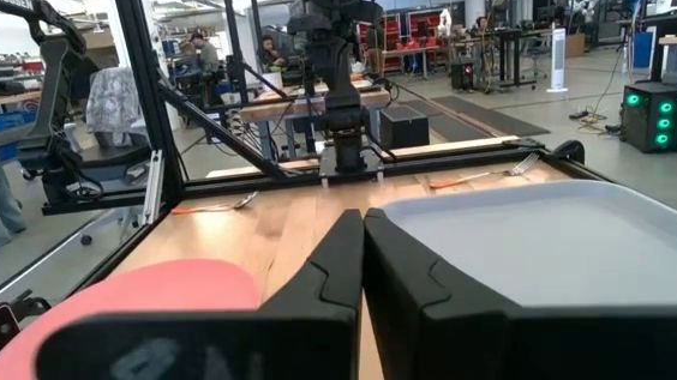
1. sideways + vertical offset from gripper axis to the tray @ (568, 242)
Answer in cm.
right by 27.1 centimeters, down by 19.2 centimeters
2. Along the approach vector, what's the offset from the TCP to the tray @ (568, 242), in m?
0.297 meters
